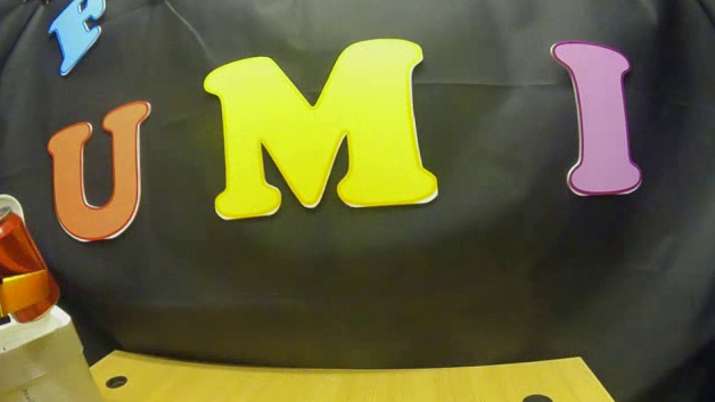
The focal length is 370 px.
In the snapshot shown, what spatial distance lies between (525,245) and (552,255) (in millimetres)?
53

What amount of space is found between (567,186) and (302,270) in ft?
1.440

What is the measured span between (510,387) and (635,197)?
0.422 meters

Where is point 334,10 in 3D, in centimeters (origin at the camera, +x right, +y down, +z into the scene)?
(-3.6, -36.5, 52.5)

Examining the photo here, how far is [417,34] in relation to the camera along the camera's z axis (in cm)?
50.7

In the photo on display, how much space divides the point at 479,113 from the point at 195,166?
1.480 ft

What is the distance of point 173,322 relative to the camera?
0.612m

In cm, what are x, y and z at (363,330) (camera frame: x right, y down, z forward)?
(1.1, 24.8, 57.7)

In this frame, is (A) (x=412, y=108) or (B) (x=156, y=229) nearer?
(A) (x=412, y=108)

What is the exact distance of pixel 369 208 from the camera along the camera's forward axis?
0.530 meters

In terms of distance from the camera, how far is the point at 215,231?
565mm

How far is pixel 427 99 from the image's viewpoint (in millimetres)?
506

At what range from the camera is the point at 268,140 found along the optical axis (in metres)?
0.540

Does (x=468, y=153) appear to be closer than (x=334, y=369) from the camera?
Yes

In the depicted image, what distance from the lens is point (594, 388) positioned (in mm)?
434

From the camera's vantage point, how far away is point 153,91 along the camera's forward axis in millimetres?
567

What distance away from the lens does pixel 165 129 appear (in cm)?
56.5

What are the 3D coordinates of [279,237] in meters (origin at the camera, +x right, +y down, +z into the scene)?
(-0.121, 0.062, 0.552)

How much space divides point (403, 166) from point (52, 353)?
1.693 ft

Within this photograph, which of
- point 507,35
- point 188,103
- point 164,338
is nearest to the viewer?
point 507,35

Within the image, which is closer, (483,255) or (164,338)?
(483,255)

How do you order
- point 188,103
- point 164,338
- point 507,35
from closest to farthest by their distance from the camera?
point 507,35, point 188,103, point 164,338

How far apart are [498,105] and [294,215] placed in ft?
1.175
